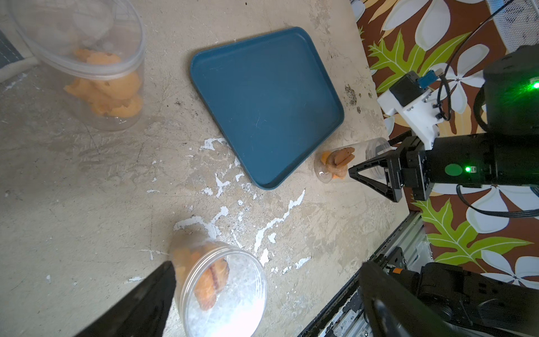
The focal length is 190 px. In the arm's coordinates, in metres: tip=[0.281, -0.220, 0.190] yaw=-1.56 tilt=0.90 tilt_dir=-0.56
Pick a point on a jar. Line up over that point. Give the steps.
Jar: at (85, 38)
Where the gripper would land: (226, 256)
Offset right in the image: about -0.100 m
Offset up in the image: about 0.129 m
Image right, in the arm's axes = (cos(yaw), sin(yaw)) = (cos(-1.56), sin(-1.56)) = (0.011, -1.000)
Image up, in the arm's axes = (-sin(yaw), cos(yaw)) = (1.000, 0.011)
Move = offset right * image right + offset up * image up = -0.100 * (0.011, -1.000) + 0.129 * (1.000, 0.011) = (0.128, 0.101) m
New position = tip + move = (0.281, -0.220) + (0.128, 0.101) = (0.409, -0.119) m
Distance to move = sqrt(0.128^2 + 0.101^2) = 0.163 m
Already lined up (within 0.02 m)? 0.163 >= 0.02, so no
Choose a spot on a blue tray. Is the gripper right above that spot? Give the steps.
Blue tray: at (262, 82)
Where the gripper would land: (226, 256)
Offset right in the image: about 0.100 m
Offset up in the image: about 0.247 m
Image right, in the arm's axes = (cos(yaw), sin(yaw)) = (cos(-1.56), sin(-1.56)) = (0.011, -1.000)
Image up, in the arm's axes = (-sin(yaw), cos(yaw)) = (1.000, 0.011)
Move = offset right * image right + offset up * image up = 0.100 * (0.011, -1.000) + 0.247 * (1.000, 0.011) = (0.248, -0.097) m
New position = tip + move = (0.281, -0.220) + (0.248, -0.097) = (0.529, -0.317) m
Distance to move = sqrt(0.248^2 + (-0.097)^2) = 0.266 m
Lined up (within 0.02 m)? 0.266 >= 0.02, so no
